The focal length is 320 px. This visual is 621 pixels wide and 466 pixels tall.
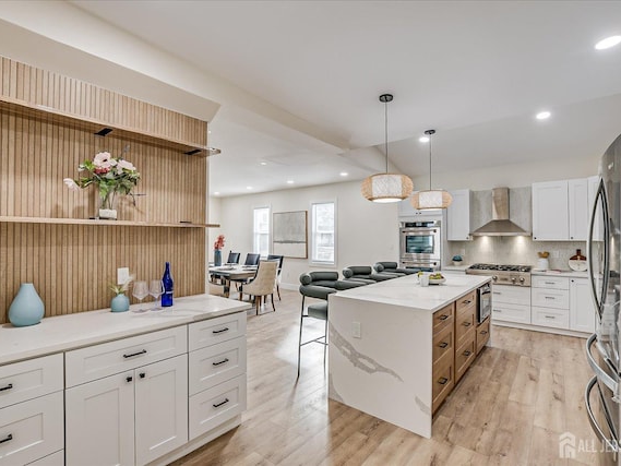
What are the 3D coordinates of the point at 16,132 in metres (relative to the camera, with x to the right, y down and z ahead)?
(-1.73, -0.59, 1.97)

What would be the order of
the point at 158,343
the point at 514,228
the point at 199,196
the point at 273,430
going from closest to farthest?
the point at 158,343 < the point at 273,430 < the point at 199,196 < the point at 514,228

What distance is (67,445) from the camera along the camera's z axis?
161 centimetres

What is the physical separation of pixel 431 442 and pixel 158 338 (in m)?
1.93

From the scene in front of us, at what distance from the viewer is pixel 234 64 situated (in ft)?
8.45

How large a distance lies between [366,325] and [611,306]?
1533 millimetres

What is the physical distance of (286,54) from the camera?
241 cm

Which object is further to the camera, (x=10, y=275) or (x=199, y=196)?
(x=199, y=196)

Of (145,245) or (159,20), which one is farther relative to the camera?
(145,245)

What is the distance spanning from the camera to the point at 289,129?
3.55 m

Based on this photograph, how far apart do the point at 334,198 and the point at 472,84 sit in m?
4.87

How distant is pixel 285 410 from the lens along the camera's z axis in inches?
102

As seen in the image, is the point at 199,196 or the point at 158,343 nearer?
the point at 158,343

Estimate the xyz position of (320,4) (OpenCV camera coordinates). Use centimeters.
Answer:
(6, -136, 190)

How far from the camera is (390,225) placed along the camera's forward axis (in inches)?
260

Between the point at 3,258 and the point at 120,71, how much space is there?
1.36m

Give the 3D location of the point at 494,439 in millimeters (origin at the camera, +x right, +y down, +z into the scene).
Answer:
(1304, 1455, 2190)

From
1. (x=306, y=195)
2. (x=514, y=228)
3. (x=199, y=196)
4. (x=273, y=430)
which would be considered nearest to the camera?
(x=273, y=430)

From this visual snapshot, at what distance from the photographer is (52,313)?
2.09 meters

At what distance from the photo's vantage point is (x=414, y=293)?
9.52 feet

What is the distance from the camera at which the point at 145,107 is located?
249cm

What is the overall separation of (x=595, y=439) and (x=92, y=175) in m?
3.93

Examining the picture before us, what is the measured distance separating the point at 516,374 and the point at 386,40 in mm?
3376
